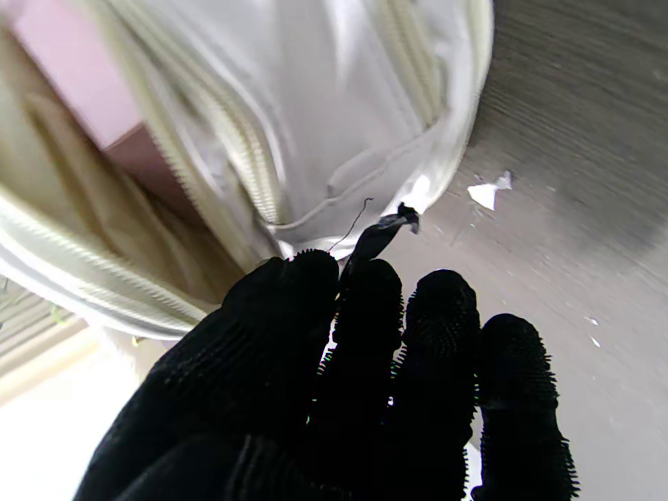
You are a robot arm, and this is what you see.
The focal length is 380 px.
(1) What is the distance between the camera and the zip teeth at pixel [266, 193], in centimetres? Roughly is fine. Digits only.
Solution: 11
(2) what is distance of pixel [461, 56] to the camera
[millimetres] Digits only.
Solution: 111
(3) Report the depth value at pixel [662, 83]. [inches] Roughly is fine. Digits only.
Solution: 3
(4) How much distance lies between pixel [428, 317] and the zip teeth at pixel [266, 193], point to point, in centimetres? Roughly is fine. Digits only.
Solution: 6
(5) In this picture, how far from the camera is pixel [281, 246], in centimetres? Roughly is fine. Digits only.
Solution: 12
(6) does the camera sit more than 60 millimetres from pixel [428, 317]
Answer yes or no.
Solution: yes
